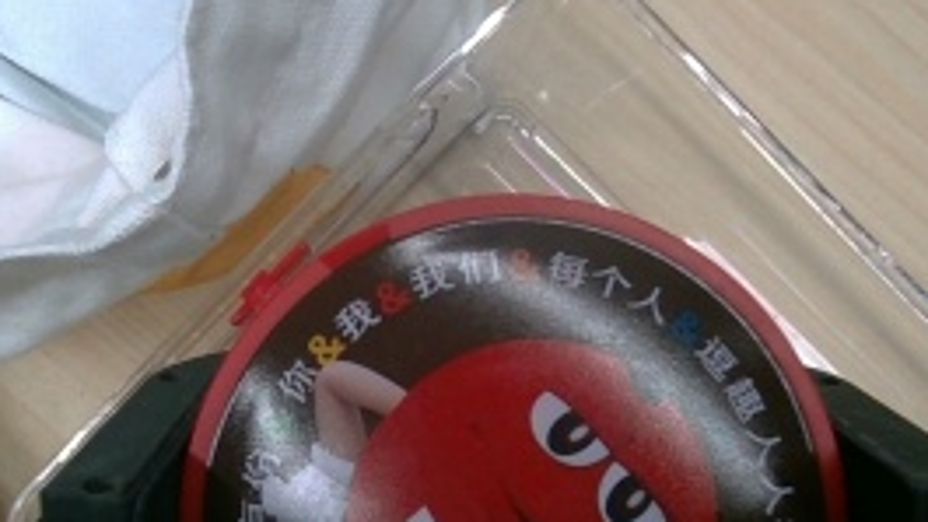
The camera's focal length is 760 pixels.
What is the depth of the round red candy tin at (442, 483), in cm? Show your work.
Actual size: about 5.9 cm
Edge pixels: (187, 483), (838, 483)
Apparent size = 838 - 187 = 651 px
Depth = focal length * actual size / apparent size = 760 * 5.9 / 651 = 6.9 cm
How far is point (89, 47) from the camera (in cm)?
20.7
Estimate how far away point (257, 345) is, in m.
0.07
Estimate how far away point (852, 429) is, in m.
0.07
